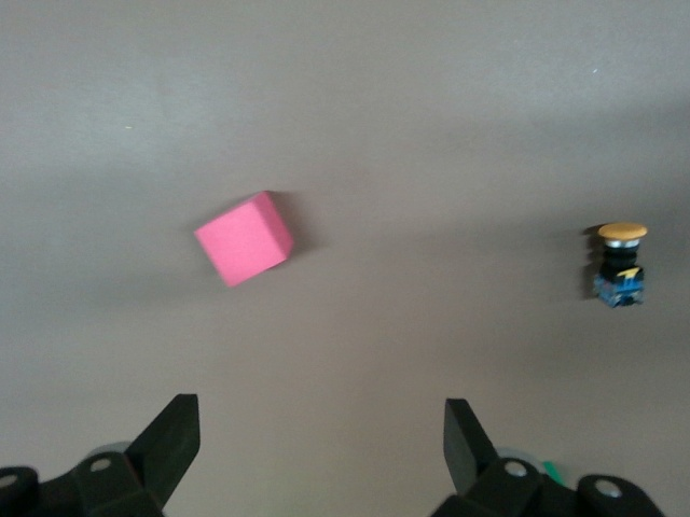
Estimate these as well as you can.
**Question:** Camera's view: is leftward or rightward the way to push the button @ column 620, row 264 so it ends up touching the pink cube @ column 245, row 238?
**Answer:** Leftward.

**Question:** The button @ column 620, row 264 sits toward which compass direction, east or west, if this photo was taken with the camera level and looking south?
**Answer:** West.

